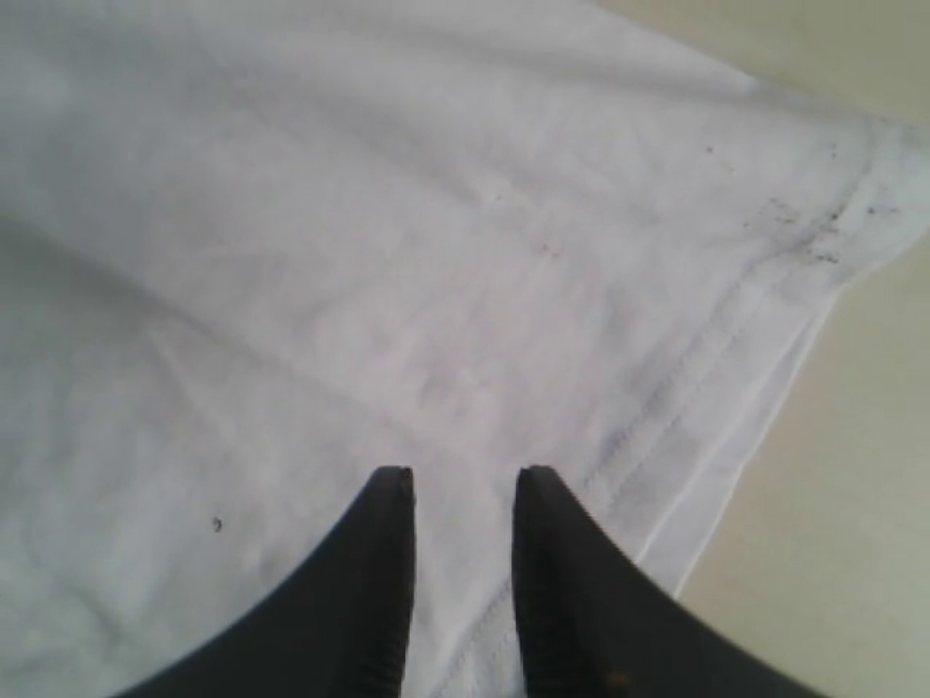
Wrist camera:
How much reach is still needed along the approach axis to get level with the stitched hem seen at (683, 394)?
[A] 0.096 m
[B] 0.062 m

[B] 0.062 m

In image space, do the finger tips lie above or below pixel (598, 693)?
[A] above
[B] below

[A] above

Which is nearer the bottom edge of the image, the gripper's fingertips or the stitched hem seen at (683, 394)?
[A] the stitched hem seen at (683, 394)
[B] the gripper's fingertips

[B] the gripper's fingertips

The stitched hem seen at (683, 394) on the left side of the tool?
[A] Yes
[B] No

[B] No

